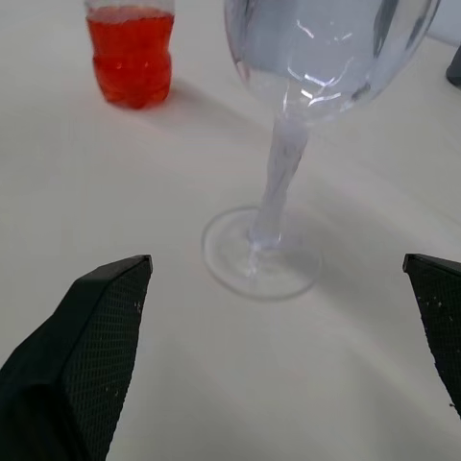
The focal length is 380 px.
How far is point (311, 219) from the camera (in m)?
0.228
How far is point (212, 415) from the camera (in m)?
0.118
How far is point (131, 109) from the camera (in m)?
0.300
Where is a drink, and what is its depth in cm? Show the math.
Position in the image: (132, 36)
Opposite edges: (94, 57), (170, 57)
Size in the image = 170 - 94 = 76 px
True size ≈ 5.6 cm
Distance = focal length * true size / size in the image = 380 * 5.6 / 76 = 28.0 cm
